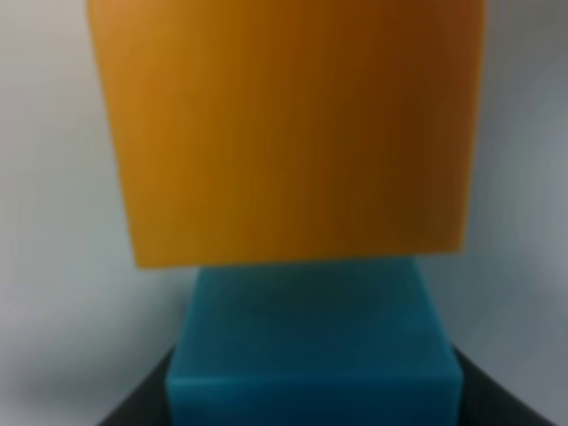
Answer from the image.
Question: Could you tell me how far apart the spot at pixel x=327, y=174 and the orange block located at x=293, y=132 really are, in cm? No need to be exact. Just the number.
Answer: 1

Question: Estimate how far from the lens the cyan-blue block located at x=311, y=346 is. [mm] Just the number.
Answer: 101

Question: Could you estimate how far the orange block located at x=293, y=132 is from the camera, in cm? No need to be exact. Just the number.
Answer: 8

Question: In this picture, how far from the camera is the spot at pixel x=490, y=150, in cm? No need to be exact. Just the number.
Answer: 12

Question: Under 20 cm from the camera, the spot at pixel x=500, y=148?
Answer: Yes.

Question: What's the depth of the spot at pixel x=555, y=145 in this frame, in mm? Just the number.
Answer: 123

